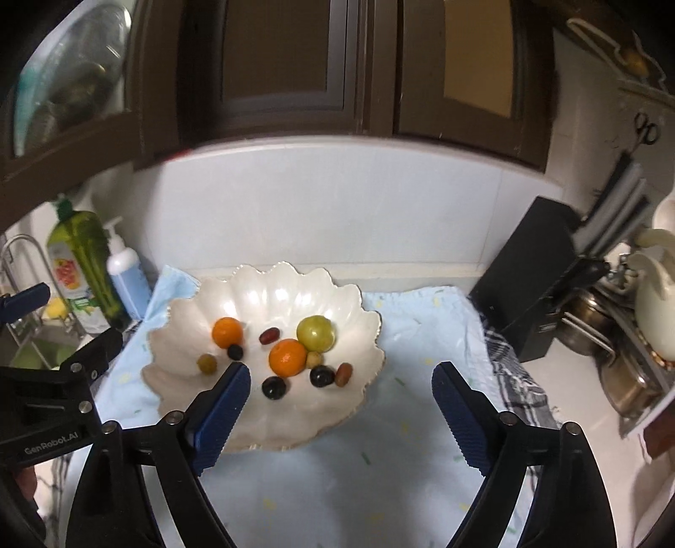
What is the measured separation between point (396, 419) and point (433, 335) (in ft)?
0.480

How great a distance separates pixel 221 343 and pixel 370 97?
1.380 ft

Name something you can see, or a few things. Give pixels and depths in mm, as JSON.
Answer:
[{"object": "green round fruit", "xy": [314, 333], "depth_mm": 308}, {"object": "white scalloped bowl", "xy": [338, 303], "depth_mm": 351}, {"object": "black knife block", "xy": [545, 282], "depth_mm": 253}, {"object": "light blue cloth", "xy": [400, 443], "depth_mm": 236}]

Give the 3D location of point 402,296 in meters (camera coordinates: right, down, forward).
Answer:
(0.102, 0.010, 0.427)

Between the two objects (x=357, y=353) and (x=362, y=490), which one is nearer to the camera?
(x=362, y=490)

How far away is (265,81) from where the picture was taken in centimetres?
34.5

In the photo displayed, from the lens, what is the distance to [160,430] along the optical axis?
0.198 feet

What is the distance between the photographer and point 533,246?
270mm

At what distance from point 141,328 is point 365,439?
381 mm

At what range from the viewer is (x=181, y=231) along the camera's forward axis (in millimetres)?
347

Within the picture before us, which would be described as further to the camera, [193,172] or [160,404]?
[193,172]

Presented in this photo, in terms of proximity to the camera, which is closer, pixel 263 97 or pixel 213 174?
pixel 213 174

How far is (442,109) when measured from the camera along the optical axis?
32.7 cm

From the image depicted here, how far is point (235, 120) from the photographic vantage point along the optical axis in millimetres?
376

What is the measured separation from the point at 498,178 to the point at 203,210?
464 mm

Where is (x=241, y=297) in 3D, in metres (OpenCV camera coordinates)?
(-0.150, 0.011, 0.373)

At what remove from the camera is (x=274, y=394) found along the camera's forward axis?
26.1cm

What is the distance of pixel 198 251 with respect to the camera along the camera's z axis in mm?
373
